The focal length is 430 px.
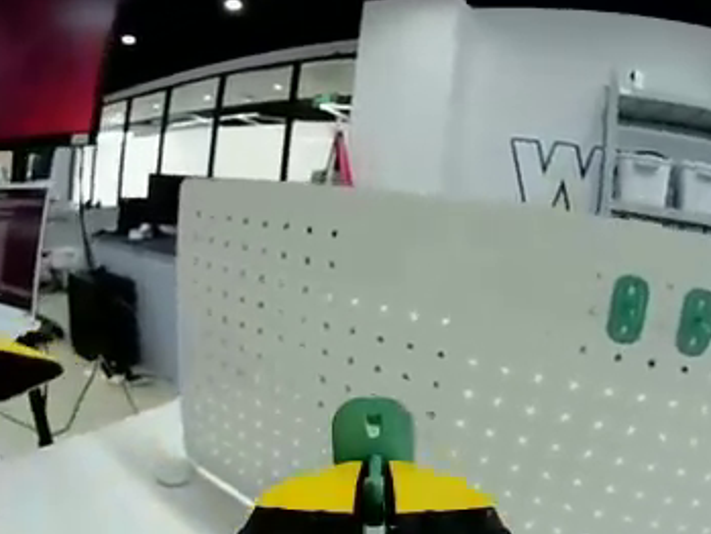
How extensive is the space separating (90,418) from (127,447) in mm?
1671

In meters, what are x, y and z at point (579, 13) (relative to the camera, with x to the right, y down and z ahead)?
(1.447, -1.668, 2.182)

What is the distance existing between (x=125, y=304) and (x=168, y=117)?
3497 millimetres

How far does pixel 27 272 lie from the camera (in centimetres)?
59.3

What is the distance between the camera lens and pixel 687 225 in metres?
1.881

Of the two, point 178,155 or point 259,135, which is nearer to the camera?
point 259,135

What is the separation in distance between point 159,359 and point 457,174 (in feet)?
7.017

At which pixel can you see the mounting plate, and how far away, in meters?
(530, 412), 0.281 meters

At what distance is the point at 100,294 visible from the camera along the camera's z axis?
2162 mm

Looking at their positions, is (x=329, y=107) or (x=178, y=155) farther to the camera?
(x=178, y=155)

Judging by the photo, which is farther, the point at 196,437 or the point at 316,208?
the point at 196,437

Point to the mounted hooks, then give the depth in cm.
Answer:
(626, 310), 24.1 cm

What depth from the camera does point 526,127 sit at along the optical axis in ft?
8.041

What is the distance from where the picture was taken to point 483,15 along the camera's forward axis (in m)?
2.510

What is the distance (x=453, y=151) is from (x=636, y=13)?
1.622 m

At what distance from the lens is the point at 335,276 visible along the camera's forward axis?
0.356 metres

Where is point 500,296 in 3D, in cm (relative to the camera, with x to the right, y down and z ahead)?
(10.0, 2.1, 28.6)

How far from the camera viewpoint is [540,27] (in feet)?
7.639

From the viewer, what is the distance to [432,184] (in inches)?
99.68
